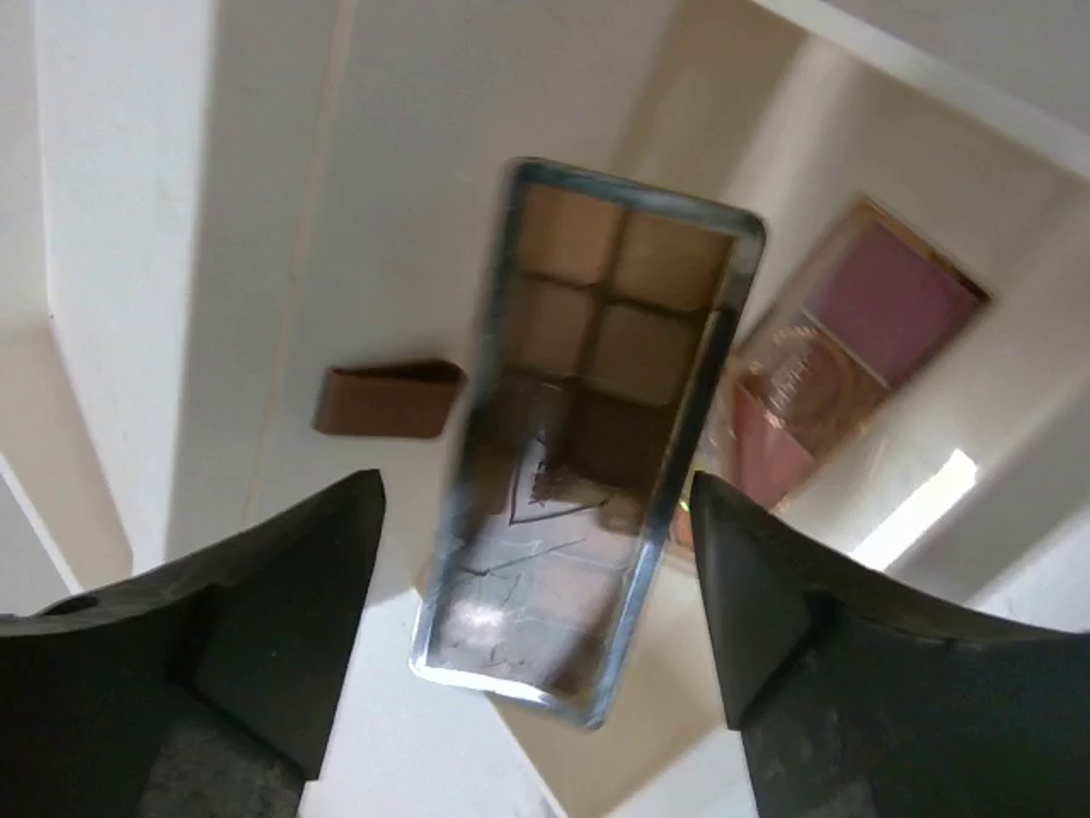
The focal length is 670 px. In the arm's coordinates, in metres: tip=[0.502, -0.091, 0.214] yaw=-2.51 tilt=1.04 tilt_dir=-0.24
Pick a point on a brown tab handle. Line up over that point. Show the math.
Brown tab handle: pixel (389, 399)
Going straight down, the gripper lands at: (534, 490)
Gap right in the image: about -0.043 m
Gap up in the image: about 0.017 m
Image right, in the arm's axes = (cos(yaw), sin(yaw)) = (cos(-2.51), sin(-2.51)) = (-0.807, -0.590)
Image up, in the arm's axes = (-sin(yaw), cos(yaw)) = (0.590, -0.807)
Move = gap right * image right + gap up * image up = -0.043 * (-0.807, -0.590) + 0.017 * (0.590, -0.807) = (0.045, 0.012) m
New position = tip + move = (0.502, -0.091) + (0.045, 0.012) = (0.547, -0.079) m
Length of the move = sqrt(0.045^2 + 0.012^2) = 0.047 m
Lined up before moving (within 0.02 m)? 0.047 >= 0.02, so no
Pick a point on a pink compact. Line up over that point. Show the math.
Pink compact: pixel (860, 333)
Going straight down, the gripper lands at: (534, 490)
Gap right in the image: about 0.023 m
Gap up in the image: about 0.033 m
Image right, in the arm's axes = (cos(yaw), sin(yaw)) = (cos(-2.51), sin(-2.51)) = (-0.807, -0.590)
Image up, in the arm's axes = (-sin(yaw), cos(yaw)) = (0.590, -0.807)
Move = gap right * image right + gap up * image up = 0.023 * (-0.807, -0.590) + 0.033 * (0.590, -0.807) = (0.001, -0.040) m
New position = tip + move = (0.502, -0.091) + (0.001, -0.040) = (0.503, -0.131) m
Length of the move = sqrt(0.001^2 + (-0.040)^2) = 0.040 m
Lined up before moving (within 0.02 m)? 0.040 >= 0.02, so no
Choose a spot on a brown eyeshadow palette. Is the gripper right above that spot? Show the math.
Brown eyeshadow palette: pixel (588, 426)
Going straight down, the gripper lands at: (534, 490)
Gap right in the image: about 0.016 m
Gap up in the image: about 0.017 m
Image right, in the arm's axes = (cos(yaw), sin(yaw)) = (cos(-2.51), sin(-2.51)) = (-0.807, -0.590)
Image up, in the arm's axes = (-sin(yaw), cos(yaw)) = (0.590, -0.807)
Move = gap right * image right + gap up * image up = 0.016 * (-0.807, -0.590) + 0.017 * (0.590, -0.807) = (-0.003, -0.023) m
New position = tip + move = (0.502, -0.091) + (-0.003, -0.023) = (0.499, -0.114) m
Length of the move = sqrt((-0.003)^2 + (-0.023)^2) = 0.023 m
Lined up (within 0.02 m)? 0.023 >= 0.02, so no
